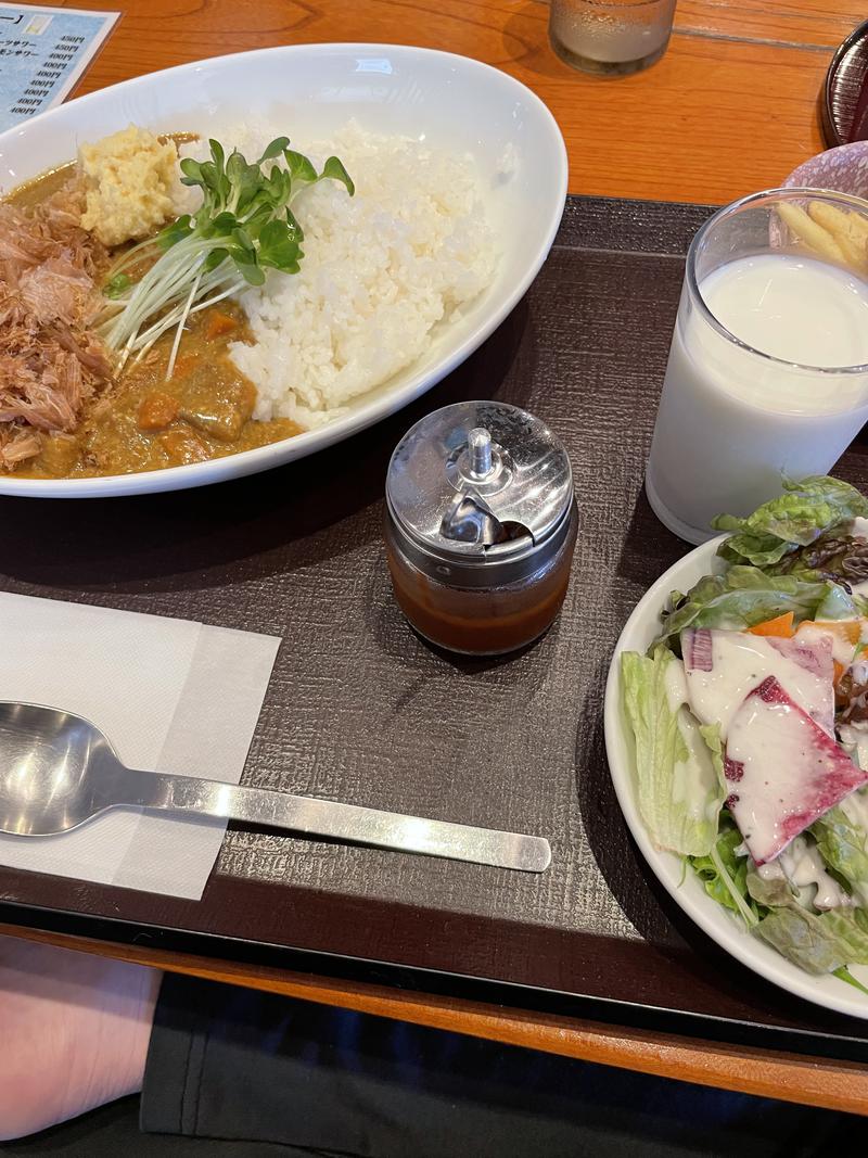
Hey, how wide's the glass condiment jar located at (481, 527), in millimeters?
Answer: 58 mm
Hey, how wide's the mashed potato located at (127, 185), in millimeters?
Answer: 40 mm
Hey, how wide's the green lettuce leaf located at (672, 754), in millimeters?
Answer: 25 mm
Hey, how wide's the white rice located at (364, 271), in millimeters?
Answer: 126 mm
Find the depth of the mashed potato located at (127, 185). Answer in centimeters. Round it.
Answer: 45 cm
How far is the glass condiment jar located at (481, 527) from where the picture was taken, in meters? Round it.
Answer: 0.31 m
